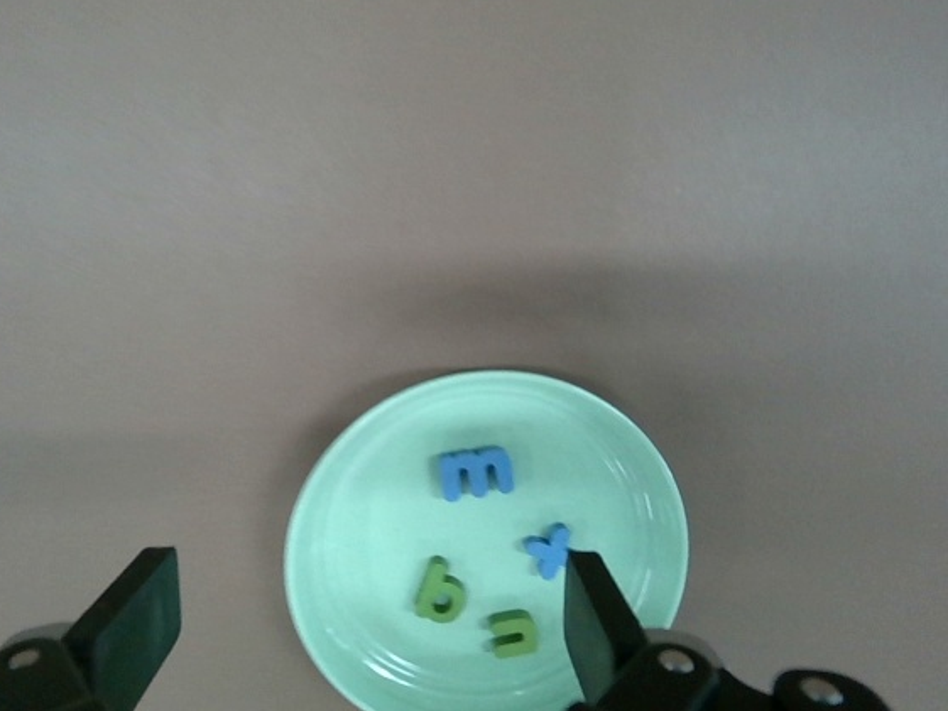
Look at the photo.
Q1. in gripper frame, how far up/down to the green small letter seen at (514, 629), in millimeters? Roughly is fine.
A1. 107mm down.

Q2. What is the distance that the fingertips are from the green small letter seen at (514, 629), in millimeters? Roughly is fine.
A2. About 213mm.

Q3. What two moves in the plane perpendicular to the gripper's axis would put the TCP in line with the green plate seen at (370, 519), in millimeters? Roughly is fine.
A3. 12mm left, 46mm down.

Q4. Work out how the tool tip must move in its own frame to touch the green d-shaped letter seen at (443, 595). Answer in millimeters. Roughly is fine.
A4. 26mm right, 90mm down, 177mm forward.

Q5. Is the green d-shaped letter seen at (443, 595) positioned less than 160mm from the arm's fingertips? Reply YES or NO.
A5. NO.

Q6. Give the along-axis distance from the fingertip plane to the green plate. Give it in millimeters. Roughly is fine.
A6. About 172mm.

